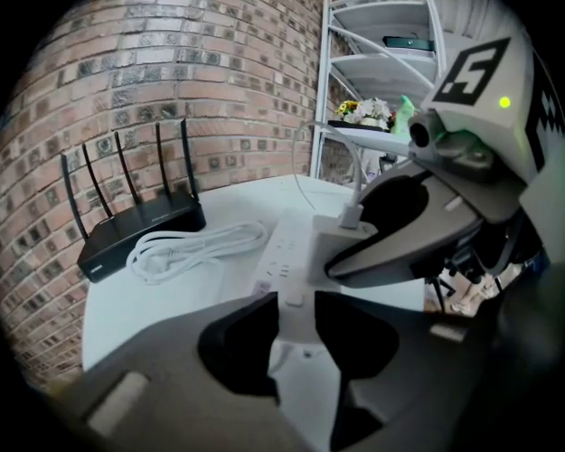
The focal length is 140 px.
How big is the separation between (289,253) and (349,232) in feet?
0.243

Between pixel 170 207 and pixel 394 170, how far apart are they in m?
0.338

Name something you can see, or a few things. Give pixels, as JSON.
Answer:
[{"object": "red brick wall", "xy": [176, 79]}, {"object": "coiled white cord", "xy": [190, 249]}, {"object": "black router", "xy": [141, 232]}]

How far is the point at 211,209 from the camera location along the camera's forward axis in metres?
0.319

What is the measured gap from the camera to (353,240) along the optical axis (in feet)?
0.278

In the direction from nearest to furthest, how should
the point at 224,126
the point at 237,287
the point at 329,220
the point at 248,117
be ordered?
1. the point at 329,220
2. the point at 237,287
3. the point at 224,126
4. the point at 248,117

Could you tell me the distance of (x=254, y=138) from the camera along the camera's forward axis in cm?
47.2

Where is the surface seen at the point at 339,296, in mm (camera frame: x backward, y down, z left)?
(-76, 45, -36)

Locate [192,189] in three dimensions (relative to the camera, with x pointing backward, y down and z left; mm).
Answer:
(-291, -88, 217)

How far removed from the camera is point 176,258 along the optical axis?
0.158 meters

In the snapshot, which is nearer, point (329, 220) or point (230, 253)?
point (329, 220)

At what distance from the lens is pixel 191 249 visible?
0.168 m

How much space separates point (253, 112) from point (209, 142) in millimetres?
203

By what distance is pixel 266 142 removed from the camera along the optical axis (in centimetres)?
51.3

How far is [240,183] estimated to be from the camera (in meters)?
0.504

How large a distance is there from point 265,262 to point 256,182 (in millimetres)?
455

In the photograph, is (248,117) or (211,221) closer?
(211,221)

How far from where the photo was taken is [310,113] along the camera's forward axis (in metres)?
0.591
